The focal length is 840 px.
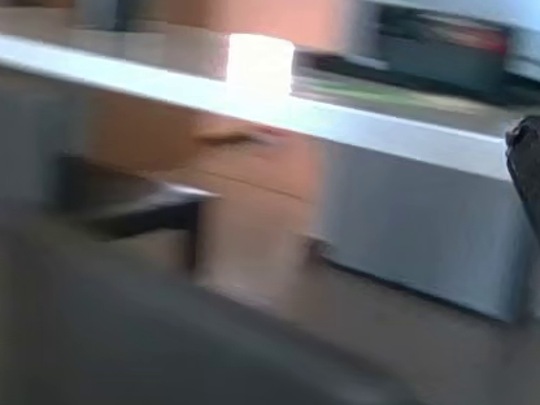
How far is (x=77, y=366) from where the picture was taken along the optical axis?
20.74 inches

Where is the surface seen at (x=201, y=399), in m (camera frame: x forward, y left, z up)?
(0.467, 0.039, -0.109)

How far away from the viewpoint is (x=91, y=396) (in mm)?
522

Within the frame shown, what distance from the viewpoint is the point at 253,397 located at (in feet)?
1.46

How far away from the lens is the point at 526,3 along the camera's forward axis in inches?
94.71

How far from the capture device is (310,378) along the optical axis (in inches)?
16.68

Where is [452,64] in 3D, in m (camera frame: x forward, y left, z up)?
(1.076, -0.219, 0.171)

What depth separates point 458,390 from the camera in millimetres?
2191

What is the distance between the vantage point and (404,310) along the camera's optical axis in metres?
2.65

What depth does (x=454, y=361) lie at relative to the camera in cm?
234.4

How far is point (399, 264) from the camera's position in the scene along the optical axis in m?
2.82
